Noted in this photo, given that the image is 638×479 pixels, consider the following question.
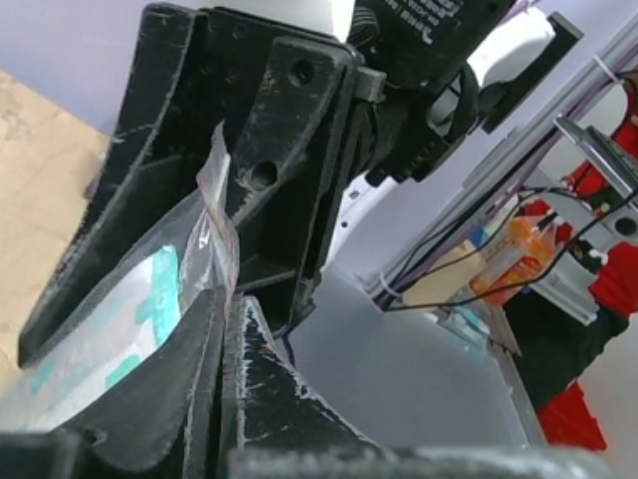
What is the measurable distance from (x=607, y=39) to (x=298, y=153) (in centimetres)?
67.8

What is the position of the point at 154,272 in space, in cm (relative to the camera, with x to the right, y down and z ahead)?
(-4.7, 0.9, 18.3)

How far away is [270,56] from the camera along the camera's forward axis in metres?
0.199

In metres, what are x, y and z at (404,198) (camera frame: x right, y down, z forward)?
(0.113, -0.056, 0.889)

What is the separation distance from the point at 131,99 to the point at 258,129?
0.157 feet

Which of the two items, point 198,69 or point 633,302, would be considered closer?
point 198,69

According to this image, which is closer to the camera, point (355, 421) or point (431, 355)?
point (355, 421)

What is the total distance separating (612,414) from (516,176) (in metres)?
1.993

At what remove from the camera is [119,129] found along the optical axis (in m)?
0.210

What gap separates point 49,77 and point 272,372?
0.775m

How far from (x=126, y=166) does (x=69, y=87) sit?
2.110 ft

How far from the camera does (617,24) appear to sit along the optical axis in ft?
2.442

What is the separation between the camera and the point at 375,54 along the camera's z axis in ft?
0.889

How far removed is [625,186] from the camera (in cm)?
65.2

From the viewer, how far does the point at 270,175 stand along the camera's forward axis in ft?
0.656

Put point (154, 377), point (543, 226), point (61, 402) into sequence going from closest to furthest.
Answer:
point (154, 377)
point (61, 402)
point (543, 226)

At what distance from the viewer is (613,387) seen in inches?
99.85

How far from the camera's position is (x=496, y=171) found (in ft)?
2.756

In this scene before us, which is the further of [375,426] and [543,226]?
[543,226]

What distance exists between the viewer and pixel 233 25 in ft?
0.696

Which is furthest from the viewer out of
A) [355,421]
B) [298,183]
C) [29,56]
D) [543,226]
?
[543,226]

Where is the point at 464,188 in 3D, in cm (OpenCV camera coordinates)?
(18.9, -6.8, 87.1)

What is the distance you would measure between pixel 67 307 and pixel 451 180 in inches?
28.95
